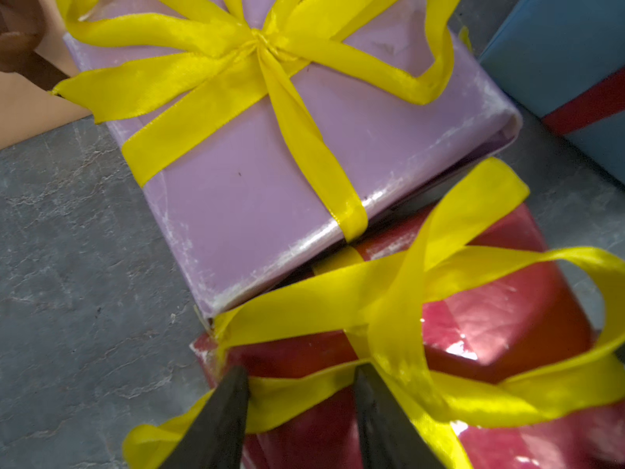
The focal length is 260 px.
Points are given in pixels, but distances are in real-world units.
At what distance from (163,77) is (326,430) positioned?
13.3 centimetres

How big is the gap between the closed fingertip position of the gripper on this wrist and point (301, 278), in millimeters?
34

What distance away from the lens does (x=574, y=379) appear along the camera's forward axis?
8.5 centimetres

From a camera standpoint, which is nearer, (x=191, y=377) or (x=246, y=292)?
(x=246, y=292)

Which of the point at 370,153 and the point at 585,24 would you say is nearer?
the point at 370,153

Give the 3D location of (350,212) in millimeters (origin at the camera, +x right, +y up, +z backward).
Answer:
(14, 8, -95)

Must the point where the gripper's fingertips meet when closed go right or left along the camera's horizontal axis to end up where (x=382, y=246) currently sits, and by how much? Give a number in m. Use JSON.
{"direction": "right", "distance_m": 0.032}

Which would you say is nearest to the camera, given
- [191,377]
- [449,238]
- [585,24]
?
[449,238]

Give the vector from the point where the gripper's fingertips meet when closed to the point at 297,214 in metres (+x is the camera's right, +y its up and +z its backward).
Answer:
(0.001, 0.056, -0.001)

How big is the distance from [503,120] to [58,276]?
264mm

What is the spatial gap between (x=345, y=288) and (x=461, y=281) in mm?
38

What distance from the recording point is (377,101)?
0.10m

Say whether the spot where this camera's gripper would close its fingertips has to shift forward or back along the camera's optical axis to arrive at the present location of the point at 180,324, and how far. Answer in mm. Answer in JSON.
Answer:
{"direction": "forward", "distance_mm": 75}

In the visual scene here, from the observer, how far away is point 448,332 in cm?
9.2

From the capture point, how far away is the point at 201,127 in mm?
98

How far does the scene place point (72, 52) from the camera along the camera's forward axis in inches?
4.04

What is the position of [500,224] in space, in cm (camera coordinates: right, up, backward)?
(6.4, 0.3, -9.5)

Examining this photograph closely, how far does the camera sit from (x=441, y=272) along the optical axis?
9.3cm

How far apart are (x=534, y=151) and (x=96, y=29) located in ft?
0.80

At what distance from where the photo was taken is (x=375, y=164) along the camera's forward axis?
0.10 metres

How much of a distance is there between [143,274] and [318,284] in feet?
0.47

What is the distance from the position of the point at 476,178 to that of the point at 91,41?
0.498ft

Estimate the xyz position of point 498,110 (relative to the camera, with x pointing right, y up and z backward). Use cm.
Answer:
(6.6, 4.1, -9.8)

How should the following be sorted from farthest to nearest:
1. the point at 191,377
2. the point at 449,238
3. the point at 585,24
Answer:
1. the point at 191,377
2. the point at 585,24
3. the point at 449,238

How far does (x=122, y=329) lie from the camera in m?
0.17

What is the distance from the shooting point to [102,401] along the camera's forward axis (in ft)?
0.55
